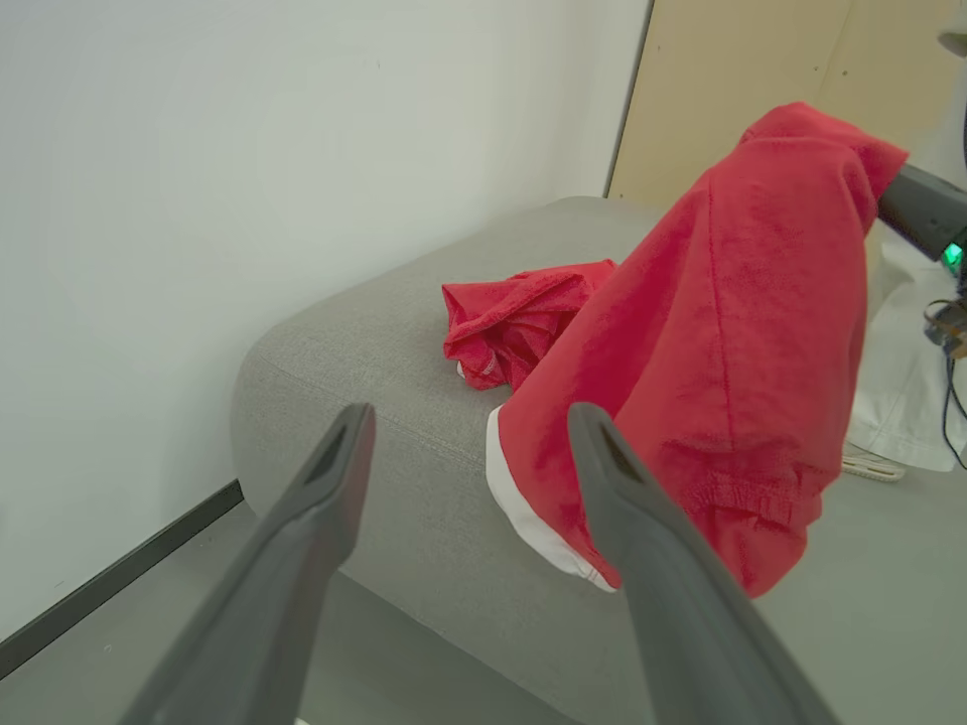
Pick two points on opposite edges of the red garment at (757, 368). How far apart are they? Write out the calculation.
Physical span ≈ 12.4 cm
Endpoints: (627, 260), (842, 439)
Span in pixels = √((842 − 627)² + (439 − 260)²) = 280 px
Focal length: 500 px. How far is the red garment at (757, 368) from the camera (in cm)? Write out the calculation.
Depth = focal length × physical span ÷ span in pixels = 500 × 12.4 ÷ 280 = 22.1 cm
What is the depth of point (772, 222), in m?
0.20
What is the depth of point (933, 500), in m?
0.91
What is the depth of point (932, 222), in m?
0.19
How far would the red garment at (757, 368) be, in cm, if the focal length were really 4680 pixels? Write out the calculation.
Depth = focal length × physical span ÷ span in pixels = 4680 × 12.4 ÷ 280 = 207.3 cm
